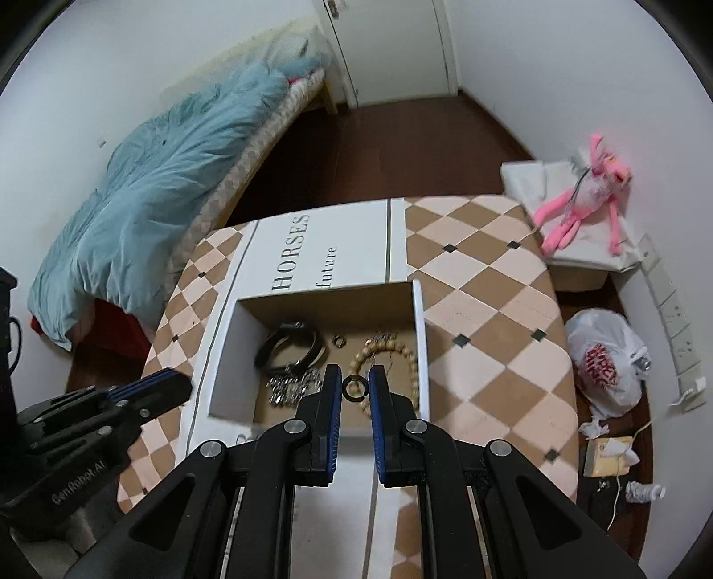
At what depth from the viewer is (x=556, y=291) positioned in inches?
26.23

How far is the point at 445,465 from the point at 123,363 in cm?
147.7

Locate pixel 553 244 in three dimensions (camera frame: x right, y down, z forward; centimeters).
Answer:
(48.6, -14.2, 53.3)

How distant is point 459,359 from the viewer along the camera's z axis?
0.800 ft

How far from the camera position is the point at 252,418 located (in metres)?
0.257

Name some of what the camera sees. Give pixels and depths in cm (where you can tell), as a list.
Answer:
- beaded bracelet [400, 356]
- dark ring [354, 387]
- open white cardboard box [223, 356]: 22.8 cm
- blue duvet [155, 178]: 44.7 cm
- silver chain [295, 383]
- black wristband [290, 347]: 29.4 cm

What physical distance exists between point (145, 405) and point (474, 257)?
335 millimetres

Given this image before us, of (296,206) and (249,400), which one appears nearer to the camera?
(249,400)

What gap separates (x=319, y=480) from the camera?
0.065 metres

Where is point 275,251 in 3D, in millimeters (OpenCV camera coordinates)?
(-117, -75, 390)

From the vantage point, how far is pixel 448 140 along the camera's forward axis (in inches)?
50.72

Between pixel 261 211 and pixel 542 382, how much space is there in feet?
4.483

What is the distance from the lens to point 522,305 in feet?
0.828

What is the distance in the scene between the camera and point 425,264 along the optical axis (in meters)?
0.312

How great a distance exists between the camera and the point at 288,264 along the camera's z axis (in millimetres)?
368

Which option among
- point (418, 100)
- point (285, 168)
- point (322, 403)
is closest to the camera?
point (322, 403)

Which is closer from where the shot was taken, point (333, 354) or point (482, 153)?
point (333, 354)

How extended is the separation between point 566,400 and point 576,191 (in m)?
0.658
